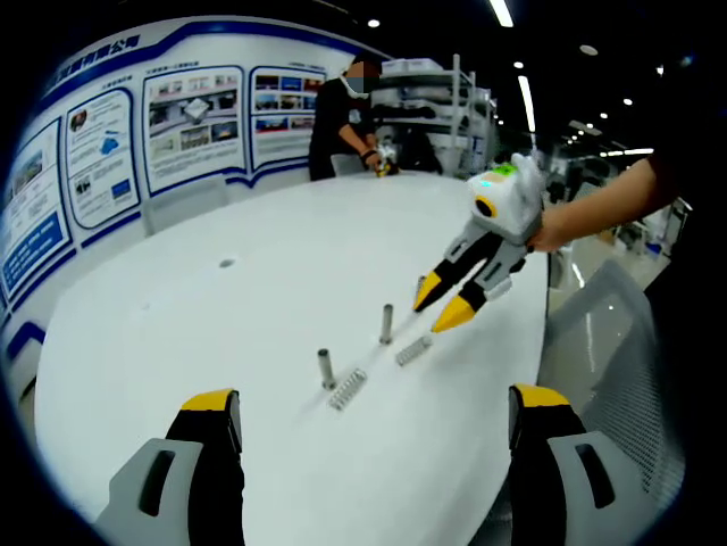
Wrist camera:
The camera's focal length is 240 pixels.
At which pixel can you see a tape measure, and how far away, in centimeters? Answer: No tape measure in this image.
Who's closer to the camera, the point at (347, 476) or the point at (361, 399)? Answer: The point at (347, 476).
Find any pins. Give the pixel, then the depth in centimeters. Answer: (326, 366), 22.3 centimetres
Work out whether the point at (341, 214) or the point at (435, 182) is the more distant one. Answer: The point at (435, 182).
